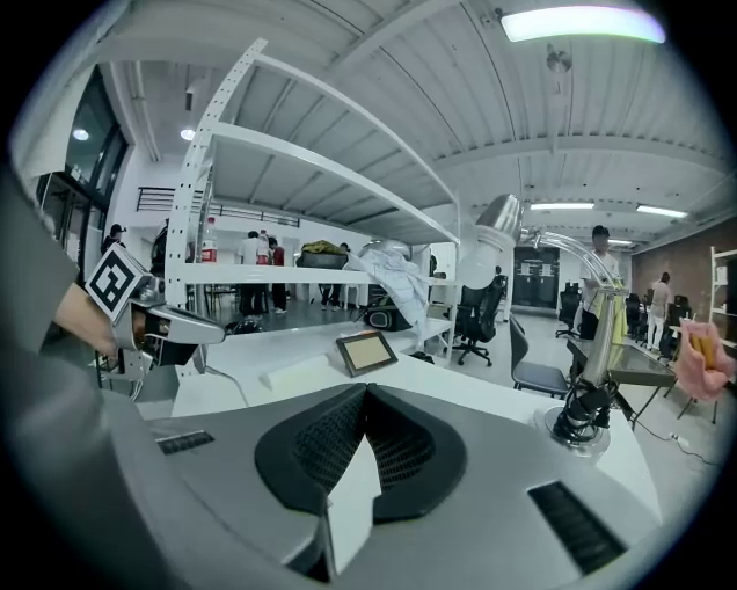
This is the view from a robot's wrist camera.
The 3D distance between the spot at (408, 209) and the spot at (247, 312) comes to 323.3 cm.
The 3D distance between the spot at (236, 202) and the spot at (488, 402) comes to 131.2 cm.
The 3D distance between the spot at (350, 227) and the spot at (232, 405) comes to 133.3 cm.
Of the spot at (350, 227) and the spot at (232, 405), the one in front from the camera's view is the spot at (232, 405).
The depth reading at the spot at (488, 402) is 28.4 cm.
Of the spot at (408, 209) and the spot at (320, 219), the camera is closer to the spot at (408, 209).
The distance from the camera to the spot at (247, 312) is 285.1 cm.
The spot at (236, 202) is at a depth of 76.5 cm.
